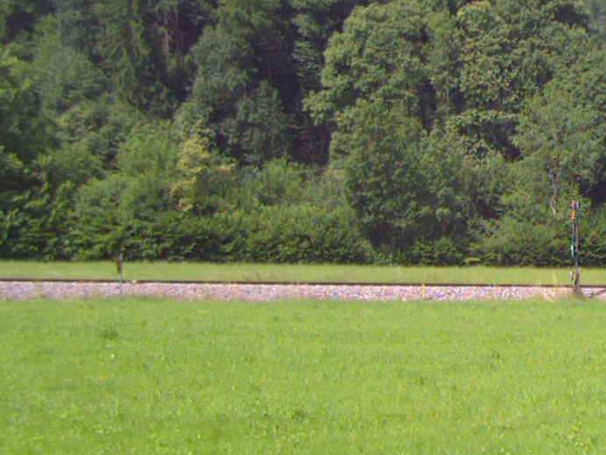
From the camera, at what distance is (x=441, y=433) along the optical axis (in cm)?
1048

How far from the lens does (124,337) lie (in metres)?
21.5

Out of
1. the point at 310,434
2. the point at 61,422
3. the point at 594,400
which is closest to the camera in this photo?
the point at 310,434

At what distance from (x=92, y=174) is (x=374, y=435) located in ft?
232

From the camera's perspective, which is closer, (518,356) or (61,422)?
(61,422)

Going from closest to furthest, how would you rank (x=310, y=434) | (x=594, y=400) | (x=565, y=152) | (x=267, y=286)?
(x=310, y=434) → (x=594, y=400) → (x=267, y=286) → (x=565, y=152)

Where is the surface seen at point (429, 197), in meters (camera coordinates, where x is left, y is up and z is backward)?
(-11.16, 2.62, -76.86)

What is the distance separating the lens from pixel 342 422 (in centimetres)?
1140

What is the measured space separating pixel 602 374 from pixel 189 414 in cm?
740

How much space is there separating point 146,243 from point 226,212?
6.88 metres

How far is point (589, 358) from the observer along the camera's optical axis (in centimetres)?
1723

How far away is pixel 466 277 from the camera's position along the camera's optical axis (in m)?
43.2

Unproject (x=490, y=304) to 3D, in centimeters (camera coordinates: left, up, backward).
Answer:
(-739, -291, -3372)

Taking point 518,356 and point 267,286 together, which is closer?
point 518,356

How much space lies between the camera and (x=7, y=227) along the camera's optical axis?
75416mm

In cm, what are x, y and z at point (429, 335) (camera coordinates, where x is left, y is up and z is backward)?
(-330, -272, -2264)

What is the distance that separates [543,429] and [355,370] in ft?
21.2

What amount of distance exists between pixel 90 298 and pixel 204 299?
4.32 m

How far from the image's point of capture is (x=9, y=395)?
1365 cm

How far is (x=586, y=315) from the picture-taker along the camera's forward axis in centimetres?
2863

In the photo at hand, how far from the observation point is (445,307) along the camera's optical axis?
3205cm

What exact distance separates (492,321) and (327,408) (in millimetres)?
14740

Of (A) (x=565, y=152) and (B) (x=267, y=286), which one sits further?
(A) (x=565, y=152)
